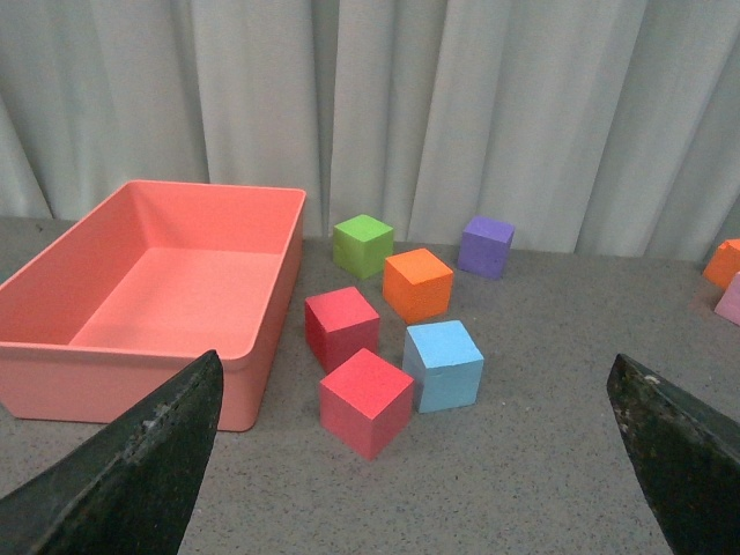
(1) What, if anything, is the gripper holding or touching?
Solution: The gripper does not appear to be holding or touching anything.
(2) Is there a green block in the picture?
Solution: Yes, there is a green block in the picture.
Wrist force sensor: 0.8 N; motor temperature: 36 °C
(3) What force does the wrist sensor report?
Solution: 0.8 N
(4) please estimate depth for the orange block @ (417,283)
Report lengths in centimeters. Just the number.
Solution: 52.9
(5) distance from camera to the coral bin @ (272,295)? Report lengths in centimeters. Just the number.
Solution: 43.3
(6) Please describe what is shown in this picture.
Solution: An open coral bin and several coloured blocks rest on a grey surface in front of a pale grey curtain, with two black gripper fingers visible at the edges.
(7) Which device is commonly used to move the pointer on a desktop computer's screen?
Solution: A mouse
